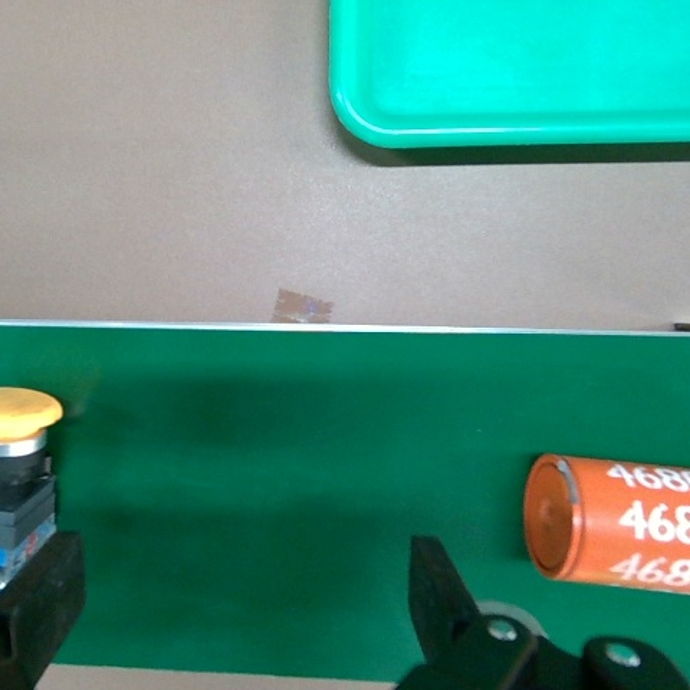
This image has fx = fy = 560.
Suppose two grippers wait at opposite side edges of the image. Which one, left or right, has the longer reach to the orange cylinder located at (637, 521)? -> Left
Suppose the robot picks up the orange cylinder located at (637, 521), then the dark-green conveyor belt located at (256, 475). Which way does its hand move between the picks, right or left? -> Left
